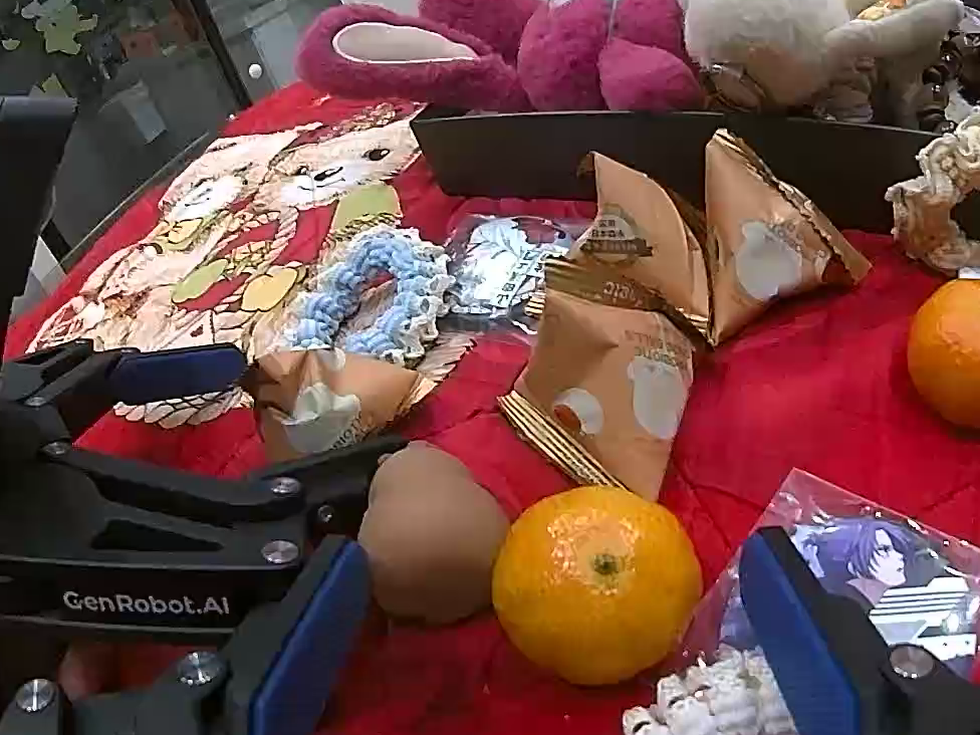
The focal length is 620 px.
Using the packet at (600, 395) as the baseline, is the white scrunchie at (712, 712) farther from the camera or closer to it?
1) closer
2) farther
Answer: 1
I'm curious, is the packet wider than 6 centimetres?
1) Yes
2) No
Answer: 2
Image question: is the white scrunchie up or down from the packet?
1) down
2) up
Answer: 1
